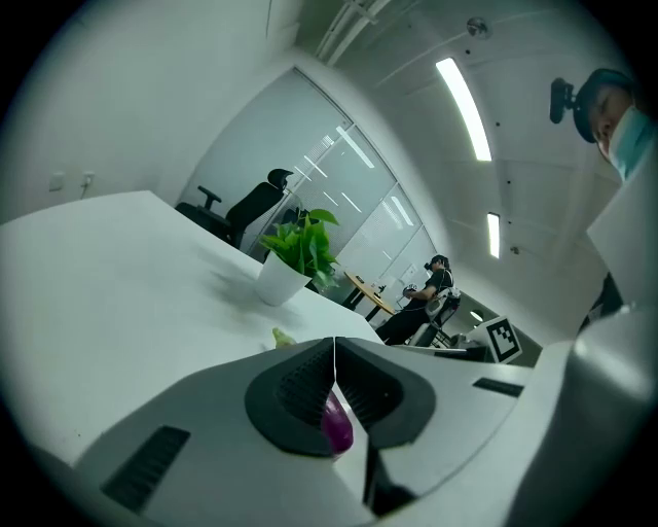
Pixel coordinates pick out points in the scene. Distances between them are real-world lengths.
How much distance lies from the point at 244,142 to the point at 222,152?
26.8 cm

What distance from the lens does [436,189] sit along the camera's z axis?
2.52m

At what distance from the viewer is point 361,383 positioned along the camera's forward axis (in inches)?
3.00

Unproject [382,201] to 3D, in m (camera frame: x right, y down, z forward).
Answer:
(0.812, -0.960, 2.277)

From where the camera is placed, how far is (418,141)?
6.415ft

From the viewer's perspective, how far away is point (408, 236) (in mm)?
2758

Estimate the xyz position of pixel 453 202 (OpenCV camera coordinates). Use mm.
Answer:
(2476, -1216, 2545)

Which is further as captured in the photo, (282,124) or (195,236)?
(282,124)

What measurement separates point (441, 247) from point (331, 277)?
13.267 feet

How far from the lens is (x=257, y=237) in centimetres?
183.7

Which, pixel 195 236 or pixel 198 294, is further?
pixel 195 236

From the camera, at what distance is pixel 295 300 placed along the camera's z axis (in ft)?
1.32

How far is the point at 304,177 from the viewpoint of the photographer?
176.4 centimetres

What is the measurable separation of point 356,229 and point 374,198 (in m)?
0.56

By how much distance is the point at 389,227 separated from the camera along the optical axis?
99.09 inches

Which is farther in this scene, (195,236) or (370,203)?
(370,203)

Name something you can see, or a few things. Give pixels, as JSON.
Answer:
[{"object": "purple eggplant", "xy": [337, 427]}]

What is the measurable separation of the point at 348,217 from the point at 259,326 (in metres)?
2.12
